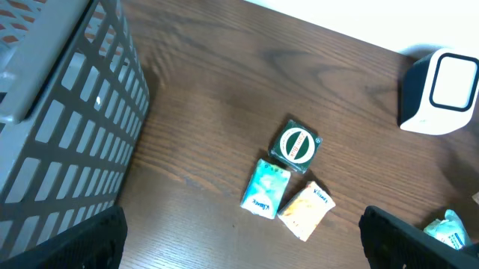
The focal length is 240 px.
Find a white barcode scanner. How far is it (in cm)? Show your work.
Pixel: (439, 81)
Endpoints: (434, 134), (444, 48)
Apparent size = √((444 - 434)² + (134 - 48)²) = 87 px
Physical size ≈ 14.5 cm
Distance from the camera = focal length · physical size / apparent size = 240 · 14.5 / 87 = 40.0 cm
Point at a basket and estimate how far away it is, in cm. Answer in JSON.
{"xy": [75, 93], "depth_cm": 16.5}
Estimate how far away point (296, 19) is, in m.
0.46
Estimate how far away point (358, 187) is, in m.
0.40
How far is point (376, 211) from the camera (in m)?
0.08
